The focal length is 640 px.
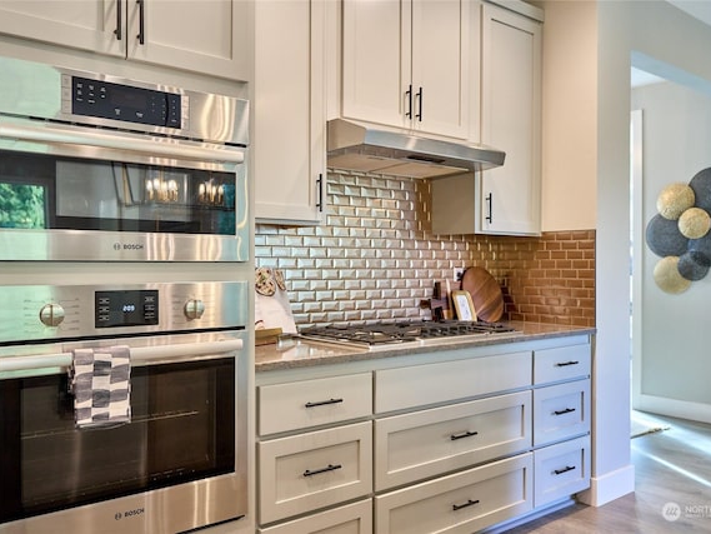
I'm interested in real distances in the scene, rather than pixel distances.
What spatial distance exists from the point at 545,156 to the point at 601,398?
1.30m

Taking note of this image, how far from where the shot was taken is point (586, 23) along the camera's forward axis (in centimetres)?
323

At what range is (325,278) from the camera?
116 inches

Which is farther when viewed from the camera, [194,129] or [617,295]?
[617,295]

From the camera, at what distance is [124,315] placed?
1680mm

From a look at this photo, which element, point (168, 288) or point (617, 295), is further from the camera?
point (617, 295)

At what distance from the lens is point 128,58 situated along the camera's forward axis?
5.62ft

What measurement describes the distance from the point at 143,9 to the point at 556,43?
2377mm

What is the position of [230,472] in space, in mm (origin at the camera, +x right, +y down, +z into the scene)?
(-372, 609, 1889)

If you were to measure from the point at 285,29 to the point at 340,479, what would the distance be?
1.68 m

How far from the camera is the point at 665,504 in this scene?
10.5ft

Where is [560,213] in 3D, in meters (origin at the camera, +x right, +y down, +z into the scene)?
(1.08, -0.28, 3.36)

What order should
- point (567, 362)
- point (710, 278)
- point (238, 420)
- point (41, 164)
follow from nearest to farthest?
point (41, 164), point (238, 420), point (567, 362), point (710, 278)

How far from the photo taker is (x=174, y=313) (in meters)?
1.77

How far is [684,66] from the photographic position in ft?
12.5

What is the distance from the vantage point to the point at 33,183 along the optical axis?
156cm

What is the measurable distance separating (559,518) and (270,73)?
2.42 meters

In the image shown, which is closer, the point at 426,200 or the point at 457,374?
the point at 457,374

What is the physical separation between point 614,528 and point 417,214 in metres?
1.76

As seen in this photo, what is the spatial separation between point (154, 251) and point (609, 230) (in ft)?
7.91

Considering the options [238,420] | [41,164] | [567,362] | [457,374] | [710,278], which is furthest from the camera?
[710,278]

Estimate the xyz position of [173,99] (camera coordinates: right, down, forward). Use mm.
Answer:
(-508, -466, 1770)

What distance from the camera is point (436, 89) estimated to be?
9.66ft
